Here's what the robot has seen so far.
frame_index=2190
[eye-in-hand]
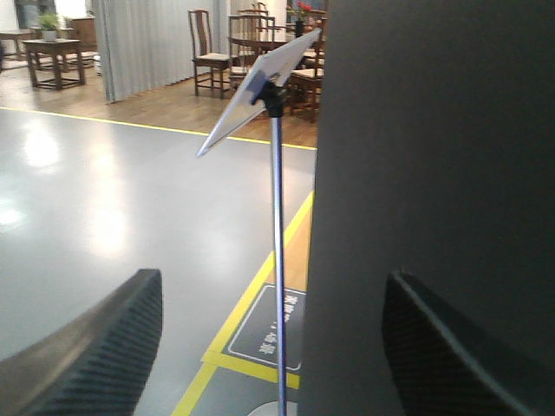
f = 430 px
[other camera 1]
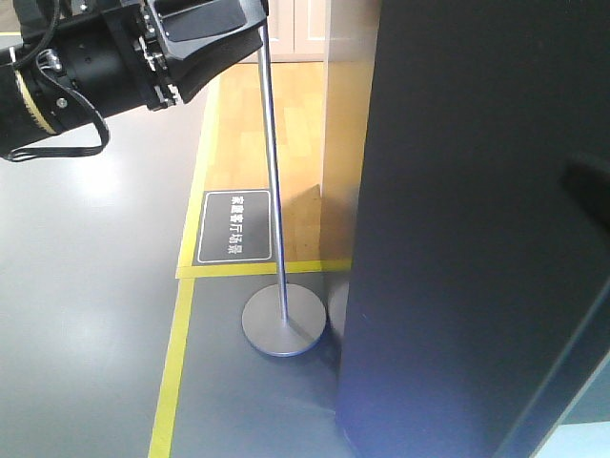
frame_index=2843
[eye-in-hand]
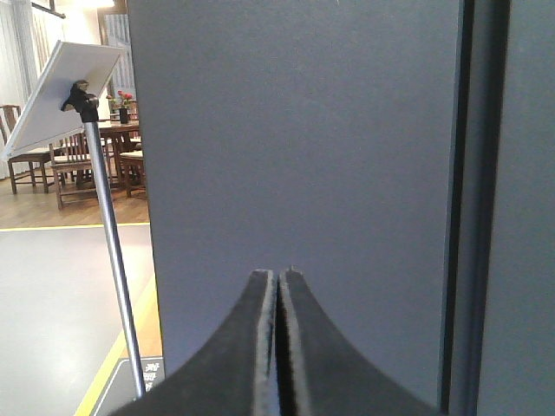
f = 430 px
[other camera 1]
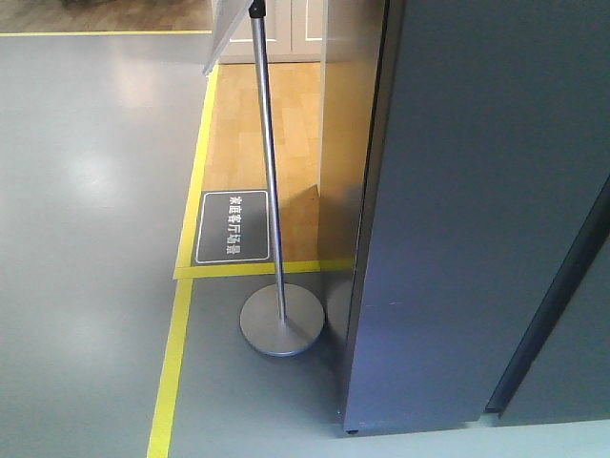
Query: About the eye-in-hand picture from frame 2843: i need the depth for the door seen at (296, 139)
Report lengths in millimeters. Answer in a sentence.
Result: The door seen at (296, 139) sits about 488mm away.
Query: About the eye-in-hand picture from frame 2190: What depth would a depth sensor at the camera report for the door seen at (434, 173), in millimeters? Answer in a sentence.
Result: That's 396mm.
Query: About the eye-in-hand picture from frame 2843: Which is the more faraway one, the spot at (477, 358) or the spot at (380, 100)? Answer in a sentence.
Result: The spot at (477, 358) sits farther back.
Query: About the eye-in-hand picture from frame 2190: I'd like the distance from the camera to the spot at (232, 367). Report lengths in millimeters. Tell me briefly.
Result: Roughly 1490mm.
